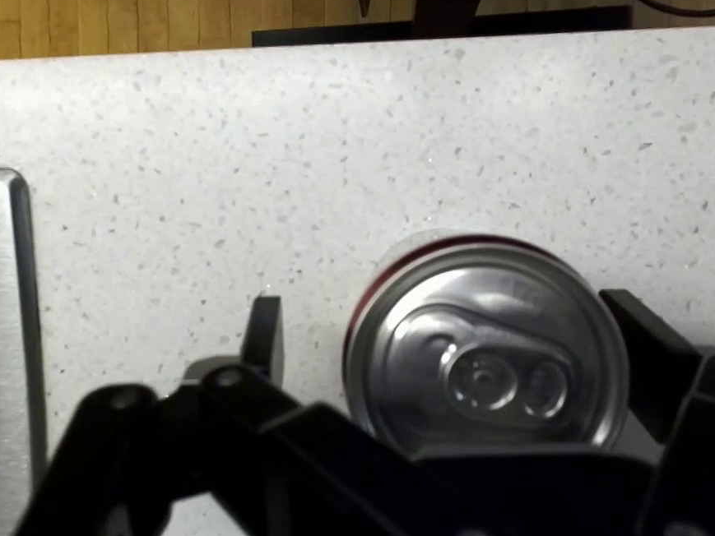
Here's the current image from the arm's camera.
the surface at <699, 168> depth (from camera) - 21 centimetres
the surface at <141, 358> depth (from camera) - 23 centimetres
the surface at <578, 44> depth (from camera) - 21 centimetres
